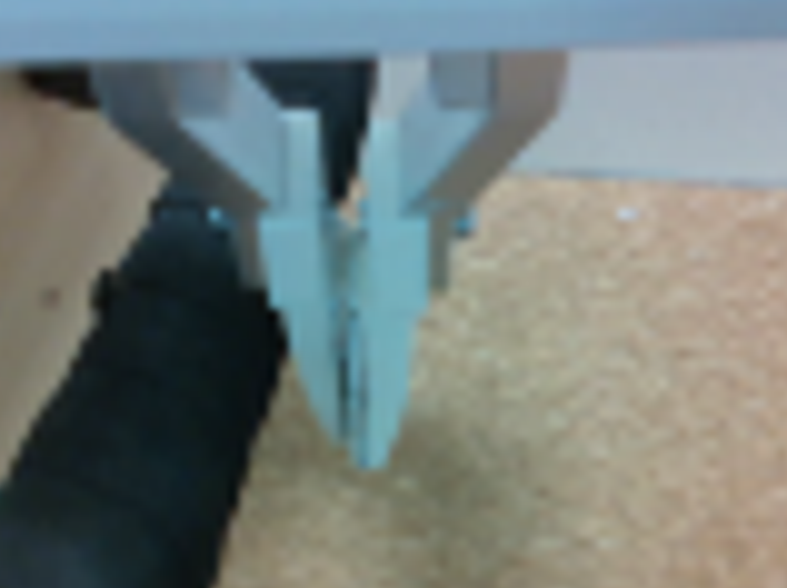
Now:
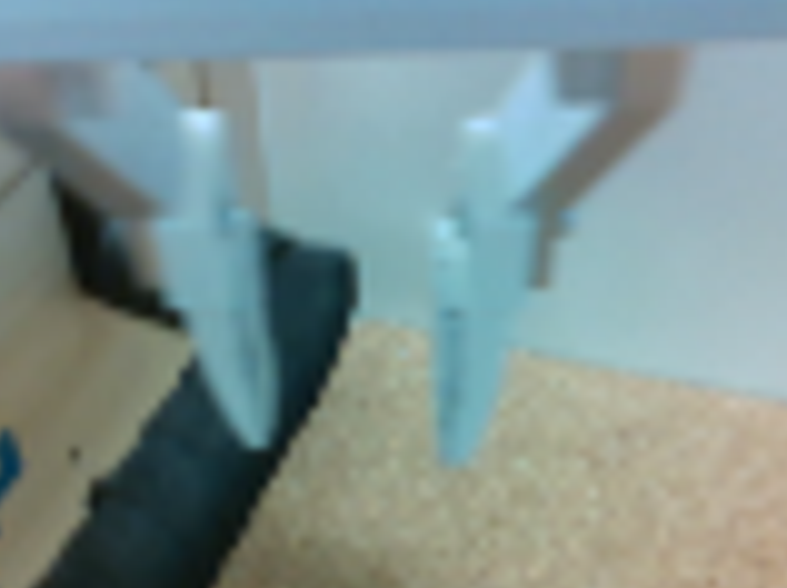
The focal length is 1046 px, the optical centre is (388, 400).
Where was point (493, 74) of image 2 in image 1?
out of view
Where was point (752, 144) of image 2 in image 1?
out of view
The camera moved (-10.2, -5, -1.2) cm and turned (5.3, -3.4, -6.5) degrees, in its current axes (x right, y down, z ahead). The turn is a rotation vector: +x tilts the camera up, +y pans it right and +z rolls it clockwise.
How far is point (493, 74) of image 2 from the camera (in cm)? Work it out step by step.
Match in image 1: out of view, so can't triangulate
Depth by eye ≈ 40.8 cm
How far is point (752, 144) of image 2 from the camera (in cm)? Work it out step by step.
Match in image 1: out of view, so can't triangulate
Depth by eye ≈ 39.2 cm
